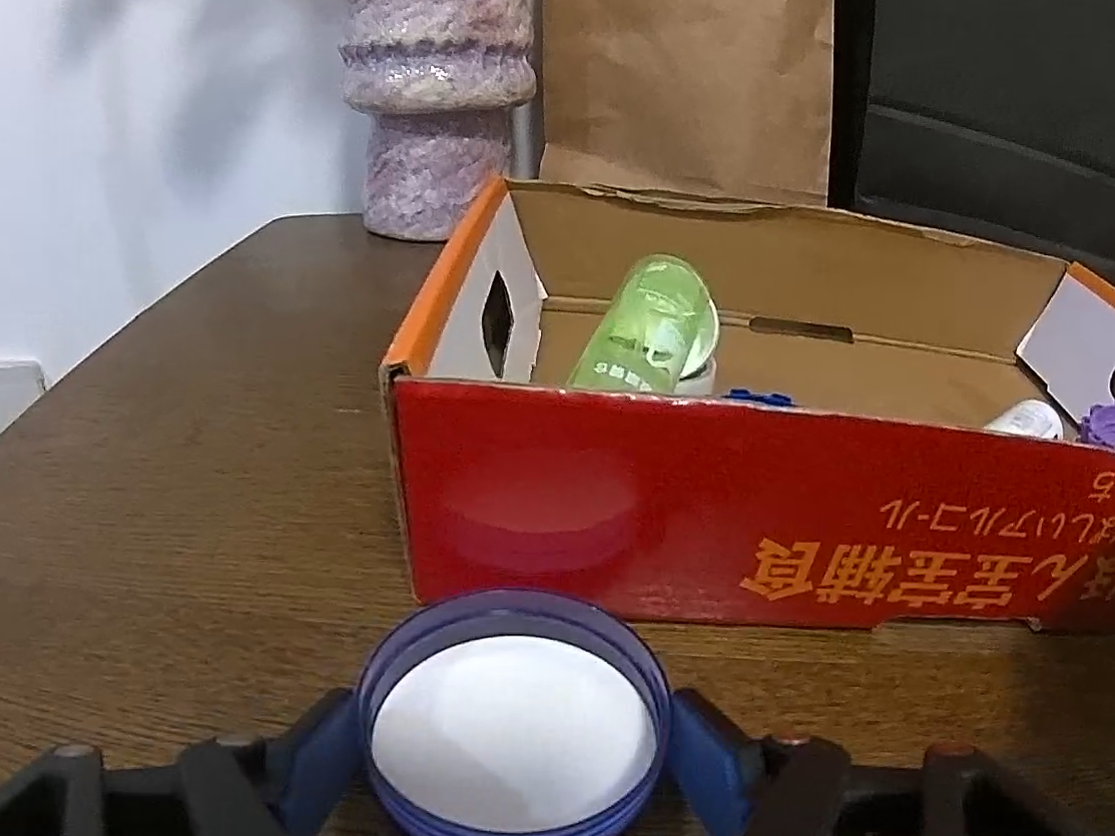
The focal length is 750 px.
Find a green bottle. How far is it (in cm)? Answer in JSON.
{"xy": [642, 343], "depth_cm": 22.2}
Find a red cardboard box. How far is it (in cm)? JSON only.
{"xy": [865, 507], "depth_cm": 16.5}
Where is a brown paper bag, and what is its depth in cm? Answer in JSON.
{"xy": [686, 14], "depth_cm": 40.6}
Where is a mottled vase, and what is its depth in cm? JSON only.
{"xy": [436, 45], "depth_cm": 38.7}
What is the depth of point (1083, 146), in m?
0.356
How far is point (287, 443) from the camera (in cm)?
27.2
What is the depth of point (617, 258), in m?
0.357
